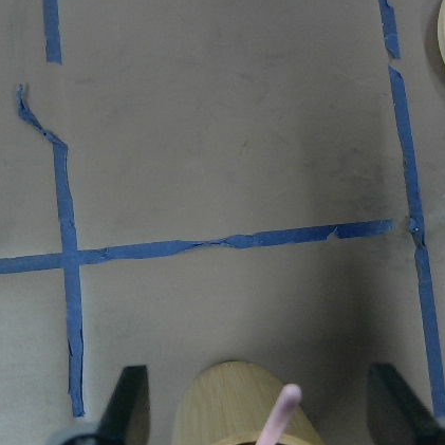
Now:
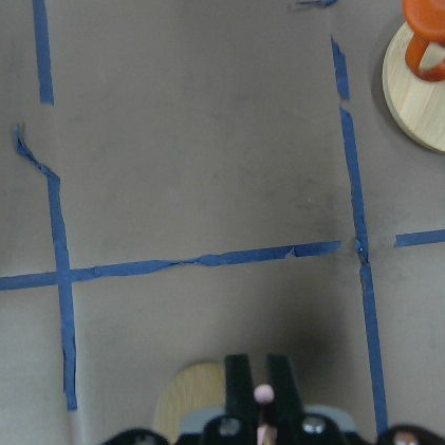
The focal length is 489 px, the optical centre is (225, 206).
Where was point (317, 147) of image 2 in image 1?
[363, 112]
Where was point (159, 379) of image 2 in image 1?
[179, 381]
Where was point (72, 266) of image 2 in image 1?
[80, 247]
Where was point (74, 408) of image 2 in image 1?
[81, 414]
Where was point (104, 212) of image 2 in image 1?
[117, 185]
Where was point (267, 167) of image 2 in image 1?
[306, 134]
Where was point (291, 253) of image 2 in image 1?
[333, 233]
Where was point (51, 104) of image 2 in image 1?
[58, 63]
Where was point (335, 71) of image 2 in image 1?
[383, 25]
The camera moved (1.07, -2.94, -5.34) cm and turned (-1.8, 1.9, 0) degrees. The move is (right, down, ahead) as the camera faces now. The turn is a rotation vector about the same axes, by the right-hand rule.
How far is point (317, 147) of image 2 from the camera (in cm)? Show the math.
Match in image 1: (363, 112)
Lens distortion: small
With the camera's turn undone = (363, 112) rotated by (1.8, -1.9, 0) degrees = (346, 97)
Shift in y = 97 − 147 = -50 px
Pixels from centre = 97 − 206 = -109 px
Depth = (focal length × move down − pixels from centre × move ahead) ÷ shift = (489 × (-2.94) − (-109) × (-5.34)) ÷ (-50) = (-1437.66 − 582.06) ÷ (-50) = -2019.72 ÷ (-50) = 40.4 cm
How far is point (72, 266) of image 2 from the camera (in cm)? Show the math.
Match in image 1: (80, 247)
Lens distortion: small
With the camera's turn undone = (80, 247) rotated by (1.8, -1.9, 0) degrees = (63, 232)
Shift in y = 232 − 266 = -34 px
Pixels from centre = 232 − 206 = 26 px
Depth = (focal length × move down − pixels from centre × move ahead) ÷ shift = (489 × (-2.94) − 26 × (-5.34)) ÷ (-34) = (-1437.66 − (-138.84)) ÷ (-34) = -1298.82 ÷ (-34) = 38.2 cm
